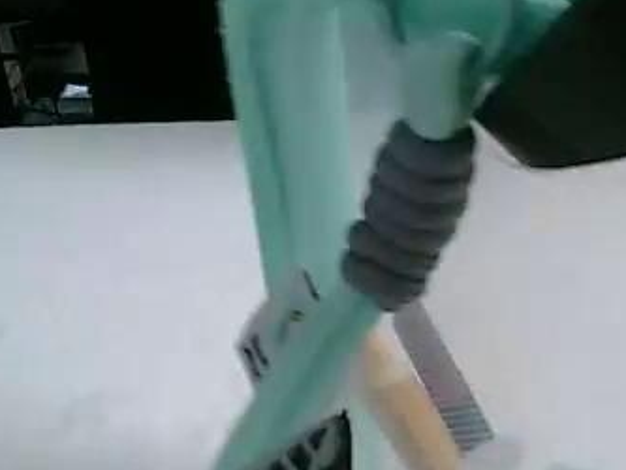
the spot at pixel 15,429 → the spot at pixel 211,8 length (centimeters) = 36
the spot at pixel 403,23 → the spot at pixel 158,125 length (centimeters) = 36
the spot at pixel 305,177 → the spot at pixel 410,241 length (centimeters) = 4
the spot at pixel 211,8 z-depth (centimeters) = 60
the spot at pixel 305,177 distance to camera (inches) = 7
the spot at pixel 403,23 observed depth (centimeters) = 14
